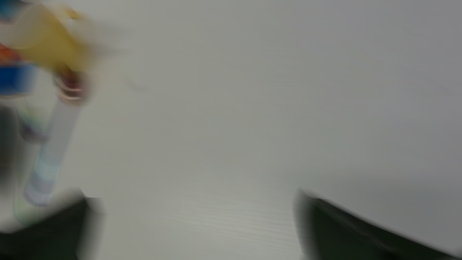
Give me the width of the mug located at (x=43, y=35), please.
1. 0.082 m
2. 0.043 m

1. 0.082 m

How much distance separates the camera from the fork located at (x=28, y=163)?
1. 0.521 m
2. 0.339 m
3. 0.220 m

1. 0.521 m

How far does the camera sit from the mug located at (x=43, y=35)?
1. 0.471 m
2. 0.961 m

1. 0.471 m

